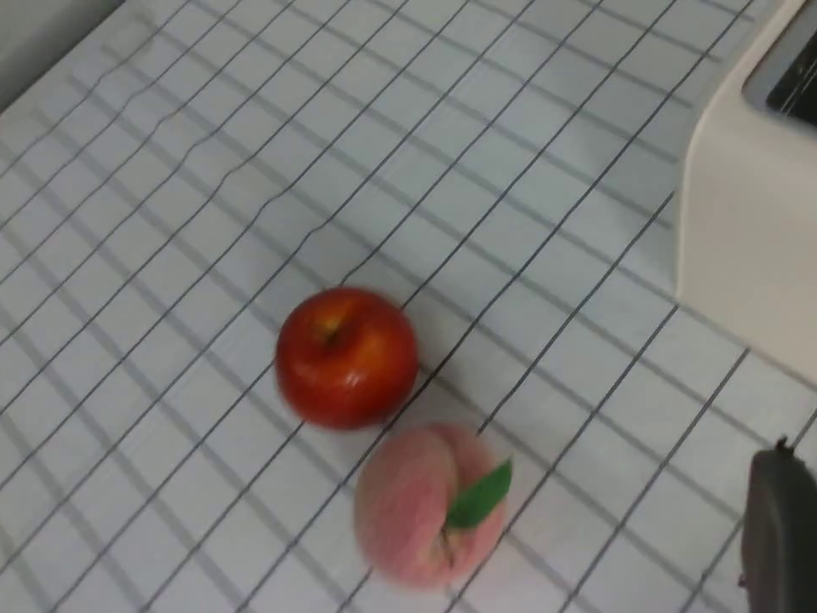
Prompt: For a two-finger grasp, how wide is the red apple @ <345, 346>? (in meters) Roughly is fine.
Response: 0.08 m

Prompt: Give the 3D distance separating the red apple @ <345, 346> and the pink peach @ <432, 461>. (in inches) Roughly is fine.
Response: 3 in

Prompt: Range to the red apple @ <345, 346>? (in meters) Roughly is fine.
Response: 0.43 m

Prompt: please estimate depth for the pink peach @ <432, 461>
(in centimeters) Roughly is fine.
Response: 39 cm

